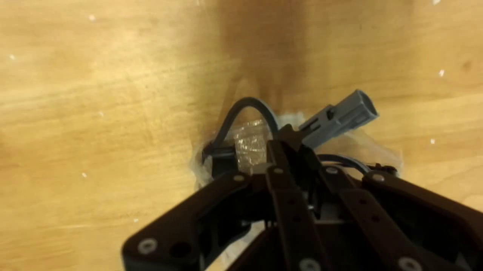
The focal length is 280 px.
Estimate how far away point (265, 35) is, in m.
0.274
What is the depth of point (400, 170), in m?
0.331
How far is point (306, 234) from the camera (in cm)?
7.9
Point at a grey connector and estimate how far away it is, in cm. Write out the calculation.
Position in the image: (341, 117)
Edges: (303, 138), (371, 101)
Apparent size = √((371 − 303)² + (138 − 101)²) = 77 px
True size ≈ 4.2 cm
Distance from the camera = focal length × true size ÷ apparent size = 280 × 4.2 ÷ 77 = 15.3 cm
